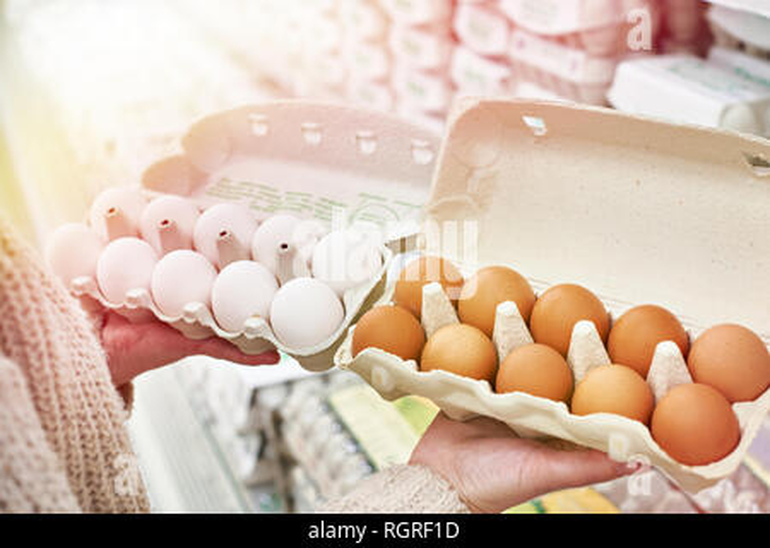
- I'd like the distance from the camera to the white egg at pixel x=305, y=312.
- 697 millimetres
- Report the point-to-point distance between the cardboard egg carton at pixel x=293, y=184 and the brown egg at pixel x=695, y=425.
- 372 millimetres
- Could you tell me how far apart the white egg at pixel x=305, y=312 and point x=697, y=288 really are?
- 235 millimetres
